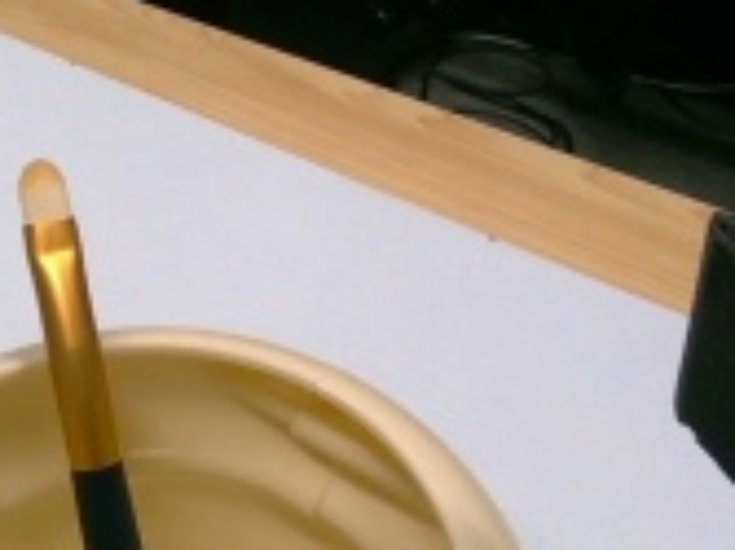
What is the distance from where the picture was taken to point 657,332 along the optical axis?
312mm

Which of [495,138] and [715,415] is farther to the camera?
[495,138]

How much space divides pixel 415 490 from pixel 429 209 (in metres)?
0.255

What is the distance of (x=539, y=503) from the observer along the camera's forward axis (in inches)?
10.00

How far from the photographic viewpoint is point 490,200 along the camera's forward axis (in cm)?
39.4

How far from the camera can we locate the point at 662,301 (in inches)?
14.02

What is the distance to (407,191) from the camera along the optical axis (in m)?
0.393

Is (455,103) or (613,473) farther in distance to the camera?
(455,103)

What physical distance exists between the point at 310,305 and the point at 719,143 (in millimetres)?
1673

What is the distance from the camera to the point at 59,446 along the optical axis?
15.2cm

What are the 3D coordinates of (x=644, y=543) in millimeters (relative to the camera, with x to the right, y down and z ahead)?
(67, 66, 248)

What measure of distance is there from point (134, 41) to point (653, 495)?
329 millimetres

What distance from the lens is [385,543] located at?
15.8cm

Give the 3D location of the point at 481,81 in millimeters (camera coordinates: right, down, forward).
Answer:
(220, -385, 1924)

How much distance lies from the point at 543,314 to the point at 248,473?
16.8 cm

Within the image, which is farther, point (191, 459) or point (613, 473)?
point (613, 473)

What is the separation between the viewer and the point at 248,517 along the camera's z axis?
6.74 inches
